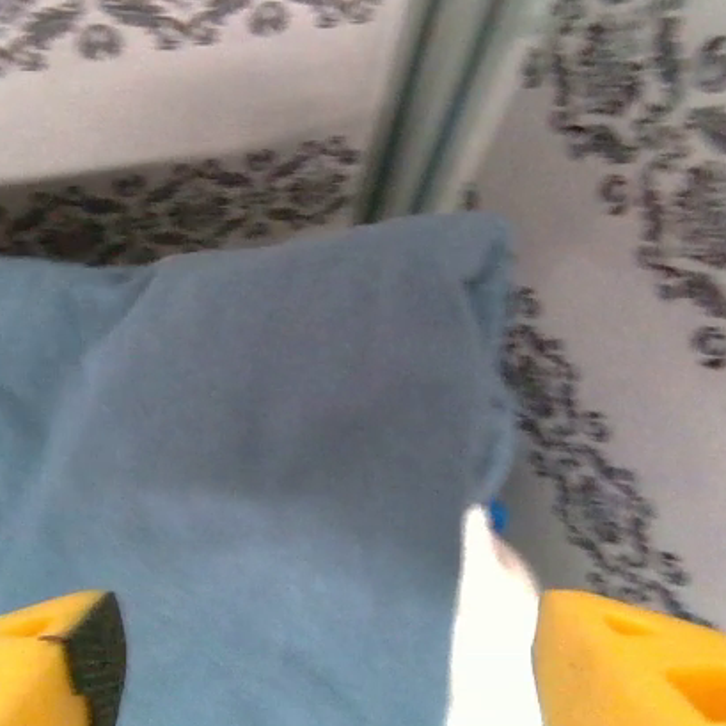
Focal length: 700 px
The Euclidean distance from the gripper fingertips to the metal corner post seen at column 441, row 71 is 9.5 inches.
